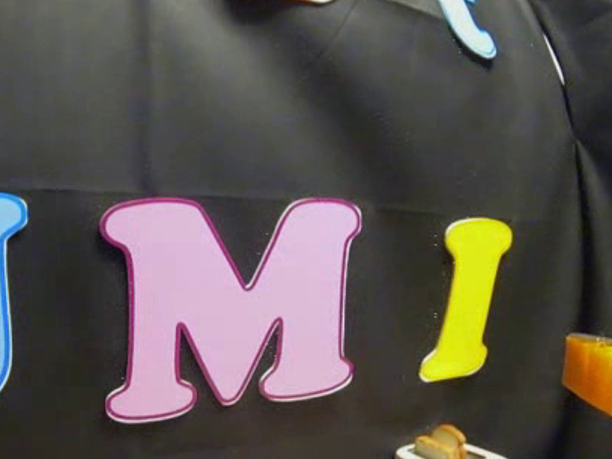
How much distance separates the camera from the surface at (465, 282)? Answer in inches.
Around 29.4 inches.

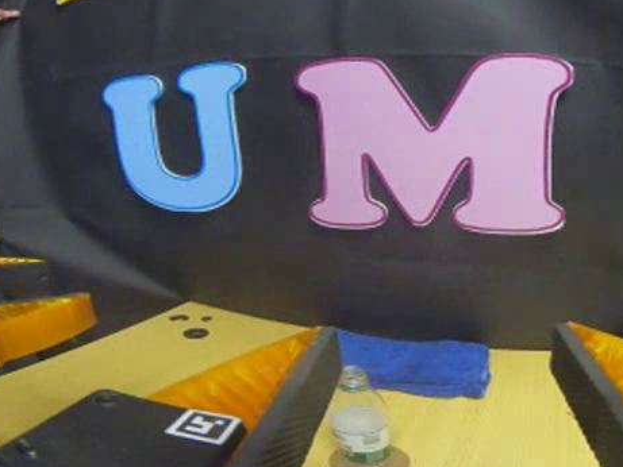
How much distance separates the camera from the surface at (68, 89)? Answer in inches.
Around 33.7 inches.

